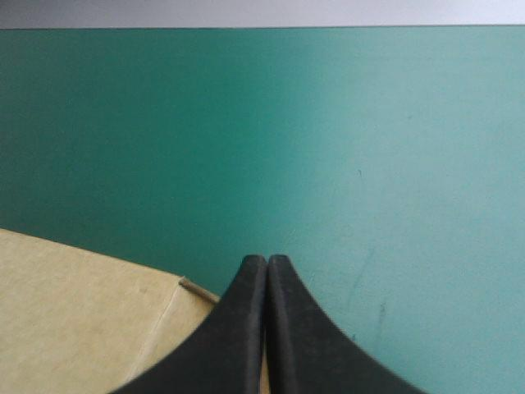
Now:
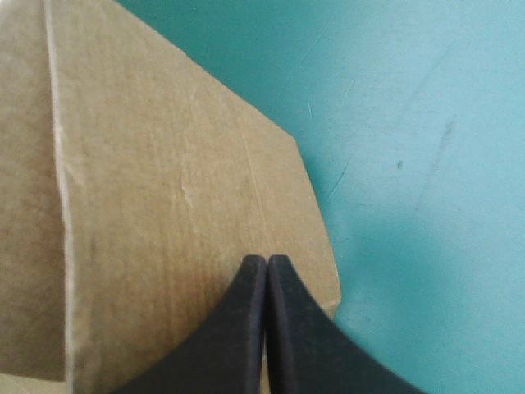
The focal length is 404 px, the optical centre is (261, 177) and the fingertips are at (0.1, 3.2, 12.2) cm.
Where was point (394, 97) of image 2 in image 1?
[342, 285]
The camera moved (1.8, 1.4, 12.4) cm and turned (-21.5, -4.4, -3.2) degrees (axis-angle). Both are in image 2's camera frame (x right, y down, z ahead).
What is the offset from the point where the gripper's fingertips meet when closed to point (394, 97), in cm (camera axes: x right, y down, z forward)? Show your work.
Same point in image 1: (342, 285)
Lens distortion: small
Corrected for the turn = (342, 285) rotated by (21.5, 4.4, 3.2) degrees = (370, 136)
Parallax in y = 136 - 97 = 39 px
Pixels from centre = 136 - 177 = -41 px
Depth = (focal length · move down - pixels from centre · move ahead) / parallax = (404 · 1.4 - (-41) · 12.4) / 39 = (565.6 - (-508.4)) / 39 = 1074 / 39 = 27.5 cm
Right of the camera = (x - centre x) · depth / focal length = (394 - 261) · 27.5 / 404 = 9.1 cm
Down from the camera = (y - centre y) · depth / focal length = (97 - 177) · 27.5 / 404 = -5.4 cm
From the fingertips = (right, down, depth) - fingertips = (9.1, -5.4, 27.5) - (0.1, 3.2, 12.2) = (9.0, -8.6, 15.3) cm
Would the fingertips close on that exact spot? no
